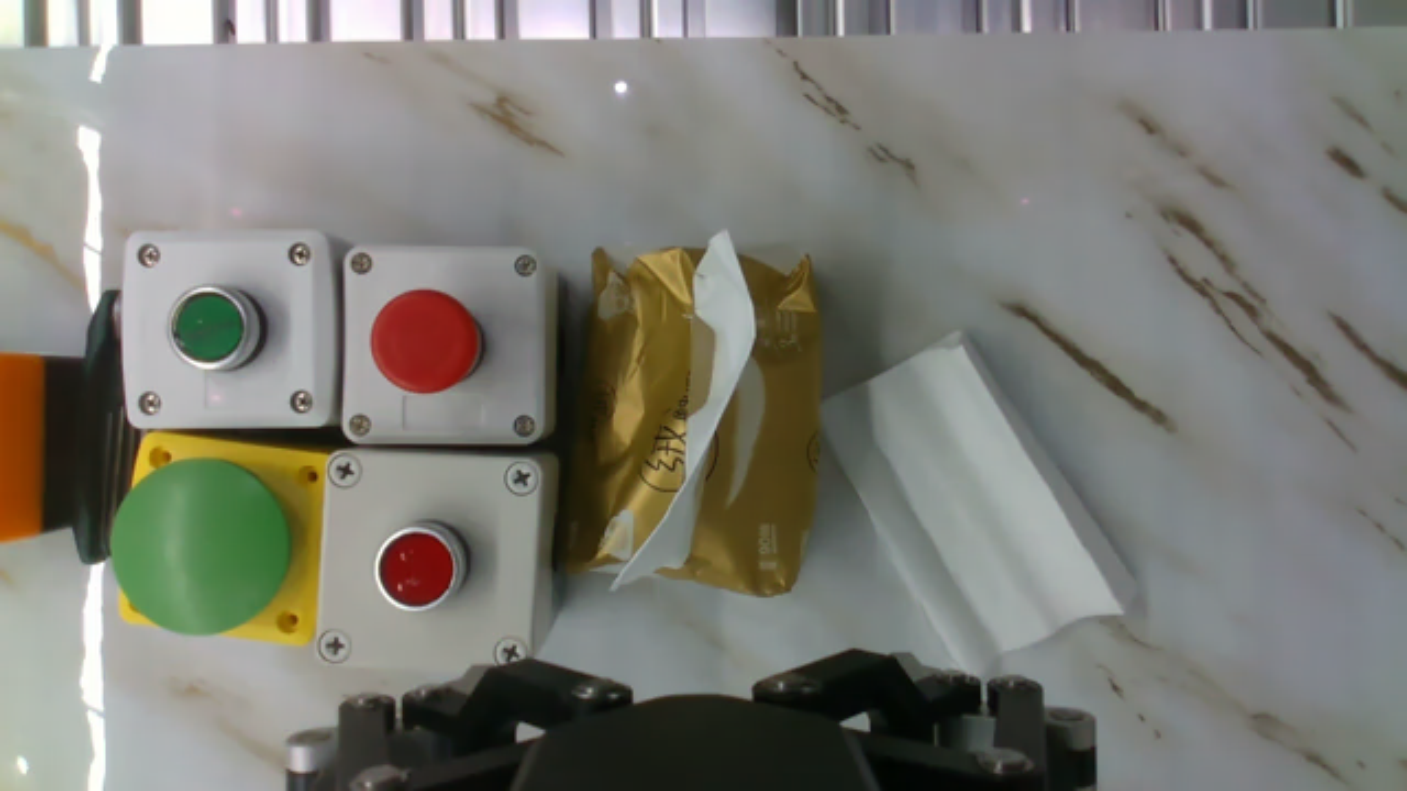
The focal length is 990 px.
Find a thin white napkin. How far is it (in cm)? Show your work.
Position in the image: (1007, 563)
Edges: (885, 373), (1052, 633)
Size in the image = sqrt((1052 - 885)^2 + (633 - 373)^2) = 309 px
Actual size ≈ 12.9 cm
Distance from the camera = focal length * actual size / size in the image = 990 * 12.9 / 309 = 41.3 cm
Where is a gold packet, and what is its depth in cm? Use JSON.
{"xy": [638, 383], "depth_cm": 38.3}
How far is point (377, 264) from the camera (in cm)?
35.2
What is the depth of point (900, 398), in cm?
41.6
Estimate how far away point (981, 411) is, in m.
0.404
